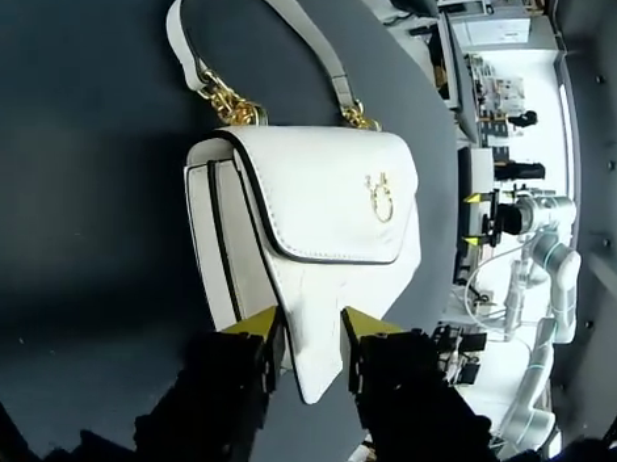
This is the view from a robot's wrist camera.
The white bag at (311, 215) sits 4.7 in from the camera.
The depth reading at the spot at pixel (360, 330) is 3.9 in.
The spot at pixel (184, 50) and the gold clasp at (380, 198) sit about 5.6 in from each other.
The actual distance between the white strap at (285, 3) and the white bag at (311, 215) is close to 7.0 in.
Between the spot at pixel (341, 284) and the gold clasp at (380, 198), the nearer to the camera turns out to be the spot at pixel (341, 284).
